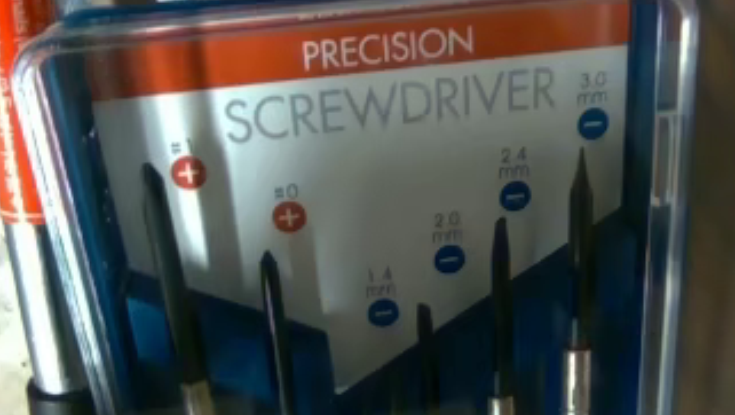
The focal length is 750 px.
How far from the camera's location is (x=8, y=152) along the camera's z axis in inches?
3.40

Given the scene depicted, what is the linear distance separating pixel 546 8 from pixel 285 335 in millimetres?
46

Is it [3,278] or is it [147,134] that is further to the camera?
[3,278]

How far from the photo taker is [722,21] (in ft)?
0.315

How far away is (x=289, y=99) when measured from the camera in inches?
3.02

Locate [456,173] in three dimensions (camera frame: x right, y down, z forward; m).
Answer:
(0.010, -0.004, 0.080)

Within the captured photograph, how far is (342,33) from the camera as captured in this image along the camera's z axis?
0.251ft

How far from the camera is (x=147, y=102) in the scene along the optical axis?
7.6cm

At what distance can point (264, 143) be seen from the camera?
78 millimetres

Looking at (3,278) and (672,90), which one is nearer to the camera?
(672,90)

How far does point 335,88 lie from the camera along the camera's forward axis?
0.077 meters

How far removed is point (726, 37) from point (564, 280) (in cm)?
4.1

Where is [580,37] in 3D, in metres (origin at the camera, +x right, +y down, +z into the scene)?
(0.023, -0.018, 0.078)

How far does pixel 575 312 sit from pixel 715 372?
0.141 feet

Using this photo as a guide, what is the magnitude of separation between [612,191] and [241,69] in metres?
0.042

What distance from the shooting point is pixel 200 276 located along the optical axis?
0.081 meters

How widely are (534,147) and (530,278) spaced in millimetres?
15

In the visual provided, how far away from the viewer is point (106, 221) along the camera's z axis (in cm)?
7.9

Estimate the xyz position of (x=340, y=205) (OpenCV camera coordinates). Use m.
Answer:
(-0.003, 0.000, 0.080)
